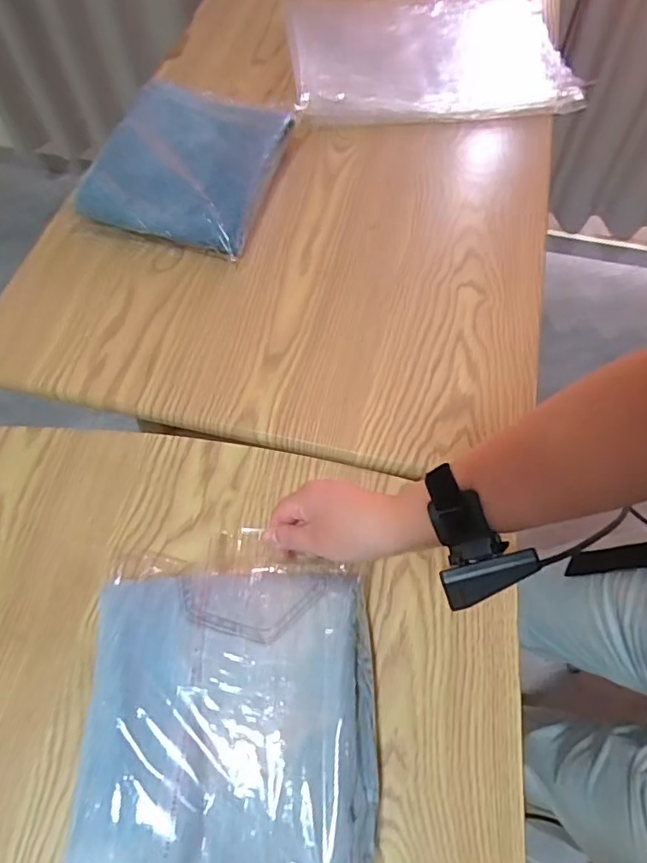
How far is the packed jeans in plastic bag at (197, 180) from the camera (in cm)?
65.6
